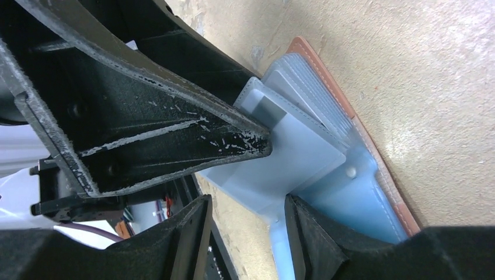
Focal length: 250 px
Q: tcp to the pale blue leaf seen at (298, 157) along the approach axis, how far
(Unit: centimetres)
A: About 0.6 centimetres.
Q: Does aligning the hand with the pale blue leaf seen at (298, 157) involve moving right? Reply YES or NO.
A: YES.
